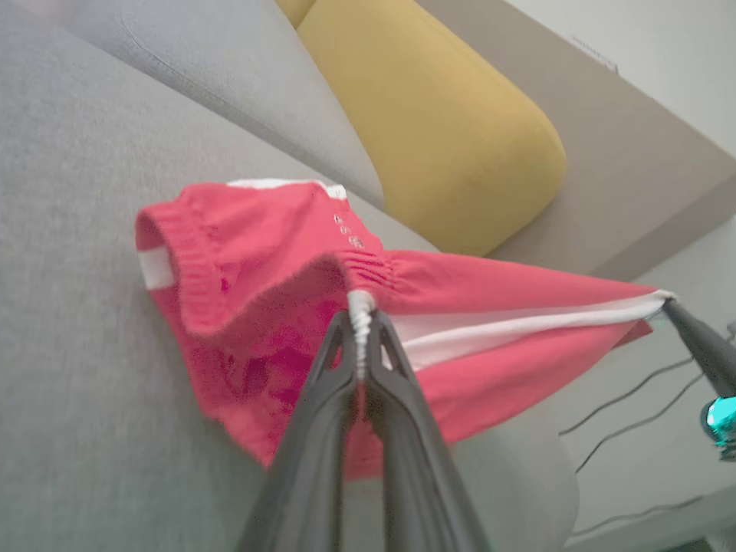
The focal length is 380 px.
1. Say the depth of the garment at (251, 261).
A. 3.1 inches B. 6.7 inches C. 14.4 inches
B. 6.7 inches
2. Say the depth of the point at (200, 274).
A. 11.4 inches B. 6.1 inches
B. 6.1 inches
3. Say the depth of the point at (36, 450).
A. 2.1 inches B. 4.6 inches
B. 4.6 inches
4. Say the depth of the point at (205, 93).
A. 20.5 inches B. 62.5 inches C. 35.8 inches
A. 20.5 inches
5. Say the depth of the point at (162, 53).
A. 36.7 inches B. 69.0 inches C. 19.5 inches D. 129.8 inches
C. 19.5 inches
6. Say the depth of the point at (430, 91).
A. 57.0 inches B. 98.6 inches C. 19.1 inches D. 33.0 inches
D. 33.0 inches
